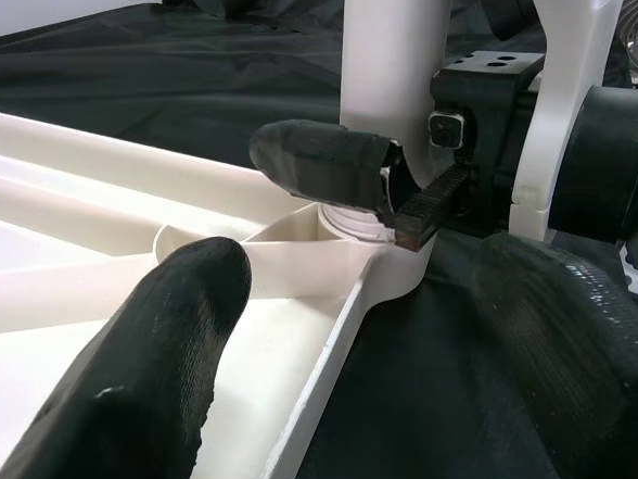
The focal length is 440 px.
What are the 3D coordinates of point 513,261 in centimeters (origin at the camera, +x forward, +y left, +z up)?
(8.3, -3.7, -0.4)

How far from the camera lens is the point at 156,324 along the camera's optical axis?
64mm

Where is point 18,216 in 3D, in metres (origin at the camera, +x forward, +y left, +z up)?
(0.210, 0.143, 0.011)

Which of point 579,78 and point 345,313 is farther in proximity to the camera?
point 345,313

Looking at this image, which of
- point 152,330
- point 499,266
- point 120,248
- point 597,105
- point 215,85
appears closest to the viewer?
point 152,330

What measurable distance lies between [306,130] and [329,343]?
68 mm

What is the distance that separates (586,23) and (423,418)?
132 millimetres

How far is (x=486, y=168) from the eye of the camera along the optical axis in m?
0.13

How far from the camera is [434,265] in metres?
0.21

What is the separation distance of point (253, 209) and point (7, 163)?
14.7cm

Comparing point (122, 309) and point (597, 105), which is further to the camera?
point (597, 105)

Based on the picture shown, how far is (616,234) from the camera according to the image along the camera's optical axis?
11.8cm

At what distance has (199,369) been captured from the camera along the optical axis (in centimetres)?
7.2

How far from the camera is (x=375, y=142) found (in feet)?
0.42

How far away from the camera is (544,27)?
10.8cm

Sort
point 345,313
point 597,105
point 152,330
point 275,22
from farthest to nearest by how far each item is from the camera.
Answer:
point 275,22 > point 345,313 > point 597,105 > point 152,330

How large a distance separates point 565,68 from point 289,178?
8.5 centimetres

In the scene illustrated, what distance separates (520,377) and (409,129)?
0.290 ft

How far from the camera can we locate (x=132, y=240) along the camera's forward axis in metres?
0.20

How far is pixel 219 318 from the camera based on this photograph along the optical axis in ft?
0.27

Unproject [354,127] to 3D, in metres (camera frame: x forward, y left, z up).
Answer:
(0.149, -0.012, 0.038)

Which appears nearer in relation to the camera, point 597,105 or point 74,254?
point 597,105

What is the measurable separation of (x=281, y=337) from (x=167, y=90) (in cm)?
27.0
